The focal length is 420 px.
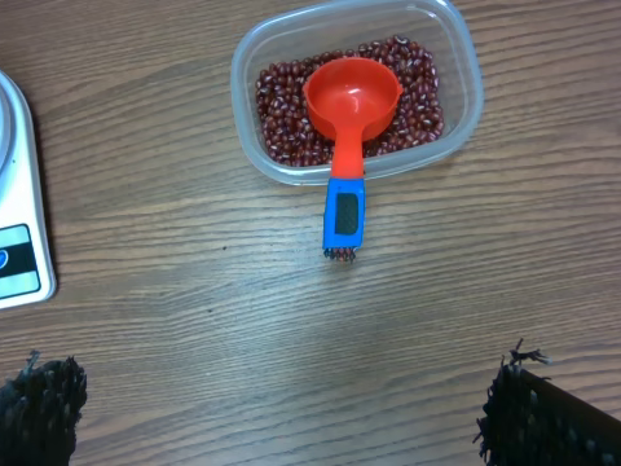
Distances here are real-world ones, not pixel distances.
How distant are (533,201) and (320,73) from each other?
193 millimetres

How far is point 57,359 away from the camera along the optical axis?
330 millimetres

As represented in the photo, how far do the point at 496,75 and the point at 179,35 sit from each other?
0.882ft

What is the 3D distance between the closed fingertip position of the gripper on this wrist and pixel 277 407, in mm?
250

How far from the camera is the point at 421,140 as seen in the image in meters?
0.313

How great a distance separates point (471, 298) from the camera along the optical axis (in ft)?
1.077

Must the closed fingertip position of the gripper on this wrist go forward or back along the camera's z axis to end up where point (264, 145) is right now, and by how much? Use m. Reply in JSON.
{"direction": "forward", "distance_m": 0.208}

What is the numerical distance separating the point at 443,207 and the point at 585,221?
0.356ft

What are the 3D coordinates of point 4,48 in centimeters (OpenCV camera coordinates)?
(-27.5, -16.6, 36.0)

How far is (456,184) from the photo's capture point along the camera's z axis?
33.8cm

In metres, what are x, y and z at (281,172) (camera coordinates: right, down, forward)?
(-0.019, -0.038, 0.267)

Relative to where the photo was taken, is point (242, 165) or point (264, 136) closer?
point (264, 136)

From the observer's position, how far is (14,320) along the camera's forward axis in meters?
0.334

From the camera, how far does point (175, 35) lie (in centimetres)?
35.8

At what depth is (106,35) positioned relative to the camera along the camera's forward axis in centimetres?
35.9

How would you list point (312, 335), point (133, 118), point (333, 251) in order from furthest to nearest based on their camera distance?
point (133, 118) > point (312, 335) > point (333, 251)

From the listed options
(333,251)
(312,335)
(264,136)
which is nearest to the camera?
(333,251)

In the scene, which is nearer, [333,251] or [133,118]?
[333,251]

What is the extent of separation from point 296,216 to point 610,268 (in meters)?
0.242

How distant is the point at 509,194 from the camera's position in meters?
0.336

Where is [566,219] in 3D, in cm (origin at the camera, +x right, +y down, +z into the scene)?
(19.7, -1.1, 33.3)

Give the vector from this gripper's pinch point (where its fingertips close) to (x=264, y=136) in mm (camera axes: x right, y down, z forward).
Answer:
(-29, -105, 209)

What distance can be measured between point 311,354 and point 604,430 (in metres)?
0.271

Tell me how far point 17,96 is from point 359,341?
34.1 cm

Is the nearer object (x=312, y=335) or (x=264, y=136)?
(x=264, y=136)

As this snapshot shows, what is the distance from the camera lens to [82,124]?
1.151 feet

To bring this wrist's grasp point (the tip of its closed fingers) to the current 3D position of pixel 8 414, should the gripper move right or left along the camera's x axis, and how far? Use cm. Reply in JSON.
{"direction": "left", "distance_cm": 4.6}
